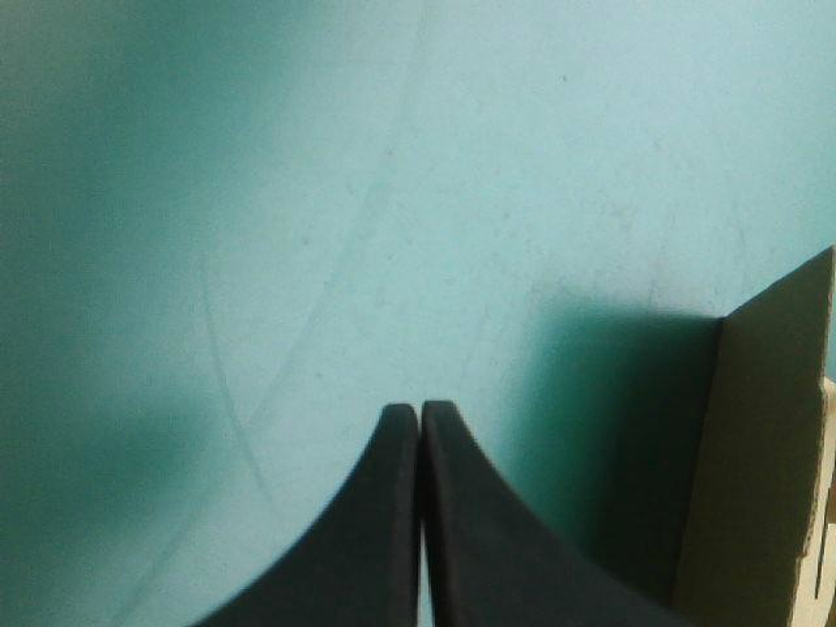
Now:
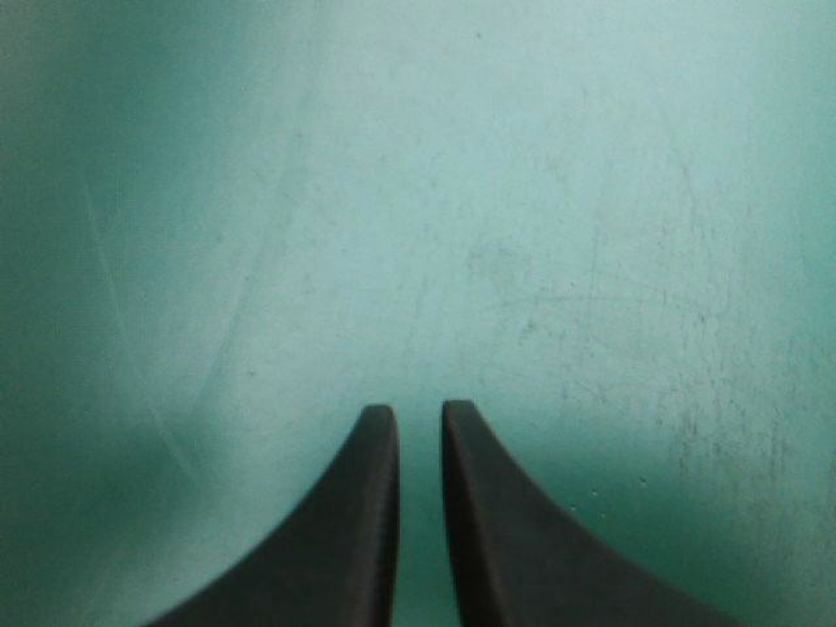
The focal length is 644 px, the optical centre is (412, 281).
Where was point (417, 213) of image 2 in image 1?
[487, 241]
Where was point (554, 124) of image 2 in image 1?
[624, 173]
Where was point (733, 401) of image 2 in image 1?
hidden
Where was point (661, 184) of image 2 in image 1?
[718, 244]
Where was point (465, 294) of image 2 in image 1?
[523, 326]
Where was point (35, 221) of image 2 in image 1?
[143, 203]
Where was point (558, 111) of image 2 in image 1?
[629, 160]
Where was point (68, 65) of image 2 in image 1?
[190, 60]
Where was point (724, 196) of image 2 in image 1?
[775, 264]
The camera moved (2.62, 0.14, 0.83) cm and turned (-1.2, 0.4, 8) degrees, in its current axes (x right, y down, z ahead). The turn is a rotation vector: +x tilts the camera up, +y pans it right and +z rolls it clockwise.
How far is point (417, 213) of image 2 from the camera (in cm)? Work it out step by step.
In image 1: (487, 241)
Lens distortion: small
With the camera's turn undone = (487, 241) rotated by (1.2, -0.4, -8) degrees = (475, 218)
Shift in x = 475 − 417 = 58 px
Pixels from centre = 475 − 412 = 63 px
Depth = (focal length × move right − pixels from centre × move ahead) ÷ shift = (644 × 2.62 − 63 × 0.83) ÷ 58 = (1687.28 − 52.29) ÷ 58 = 1634.99 ÷ 58 = 28.2 cm
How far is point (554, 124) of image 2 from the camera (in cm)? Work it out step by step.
In image 1: (624, 173)
Lens distortion: small
With the camera's turn undone = (624, 173) rotated by (1.2, -0.4, -8) degrees = (602, 131)
Shift in x = 602 − 554 = 48 px
Pixels from centre = 602 − 412 = 190 px
Depth = (focal length × move right − pixels from centre × move ahead) ÷ shift = (644 × 2.62 − 190 × 0.83) ÷ 48 = (1687.28 − 157.7) ÷ 48 = 1529.58 ÷ 48 = 31.9 cm
